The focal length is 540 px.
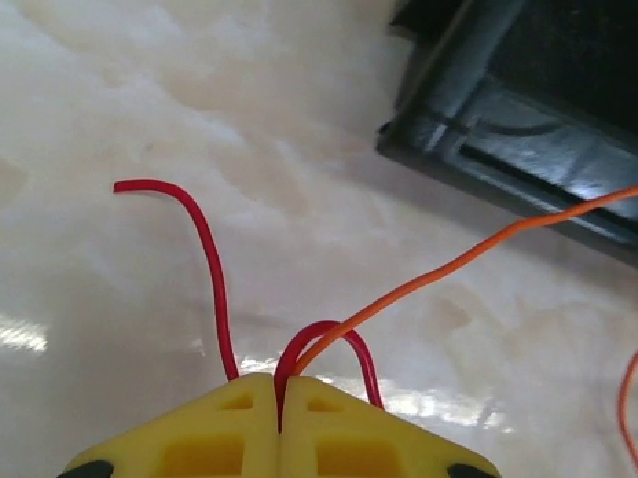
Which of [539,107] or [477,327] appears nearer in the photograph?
[539,107]

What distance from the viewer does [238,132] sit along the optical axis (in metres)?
0.142

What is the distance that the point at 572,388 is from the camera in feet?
0.539

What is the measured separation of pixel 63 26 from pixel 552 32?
15.3 centimetres

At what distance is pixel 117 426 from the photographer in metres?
0.121

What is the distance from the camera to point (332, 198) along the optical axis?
14.8 centimetres

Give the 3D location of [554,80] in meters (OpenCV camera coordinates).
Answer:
(0.077, -0.052, 0.179)

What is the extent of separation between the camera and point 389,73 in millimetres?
162

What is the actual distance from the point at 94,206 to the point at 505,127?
0.097 meters

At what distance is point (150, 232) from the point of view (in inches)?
5.13

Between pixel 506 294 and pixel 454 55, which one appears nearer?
pixel 454 55

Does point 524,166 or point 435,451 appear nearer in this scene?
point 435,451

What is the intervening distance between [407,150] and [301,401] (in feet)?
0.211

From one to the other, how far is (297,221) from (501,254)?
0.206ft

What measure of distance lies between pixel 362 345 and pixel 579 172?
2.63 inches

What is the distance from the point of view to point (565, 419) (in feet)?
0.530

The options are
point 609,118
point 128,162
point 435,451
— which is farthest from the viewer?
point 609,118

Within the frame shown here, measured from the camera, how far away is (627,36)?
0.194 m

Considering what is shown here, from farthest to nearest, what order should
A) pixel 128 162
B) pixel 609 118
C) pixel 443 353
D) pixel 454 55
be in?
1. pixel 609 118
2. pixel 443 353
3. pixel 128 162
4. pixel 454 55

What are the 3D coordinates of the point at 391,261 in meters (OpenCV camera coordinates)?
(0.020, 0.006, 0.151)

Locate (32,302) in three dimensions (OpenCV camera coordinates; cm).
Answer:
(-6.5, 1.5, 11.9)

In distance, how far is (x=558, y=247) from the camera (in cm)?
17.1

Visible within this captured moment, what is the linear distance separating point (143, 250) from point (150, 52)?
5.3 centimetres
